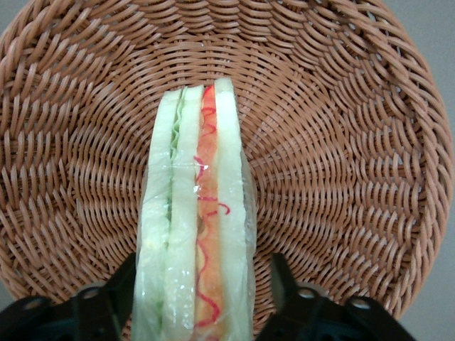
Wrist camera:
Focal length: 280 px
Question: To keep the part of the basket at column 341, row 142 in the shot while discarding one half, left or right, which half goes?
Answer: left

Question: If only the left half of the picture were kept, would the part of the basket at column 341, row 142 be cropped out?
Answer: yes

